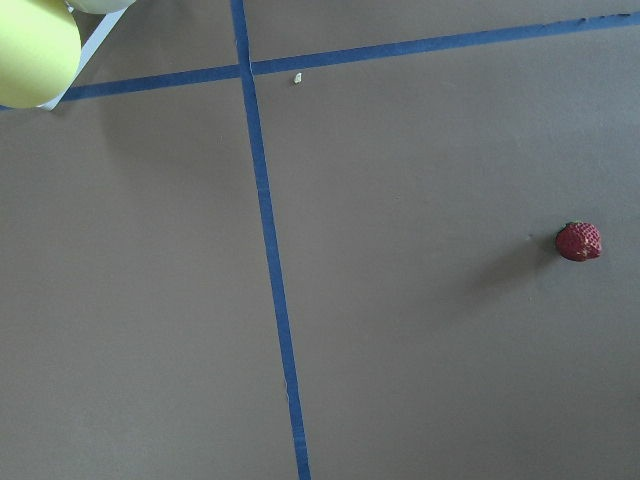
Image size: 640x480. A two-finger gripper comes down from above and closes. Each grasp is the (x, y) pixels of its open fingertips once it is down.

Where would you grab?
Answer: [[563, 271], [574, 208]]

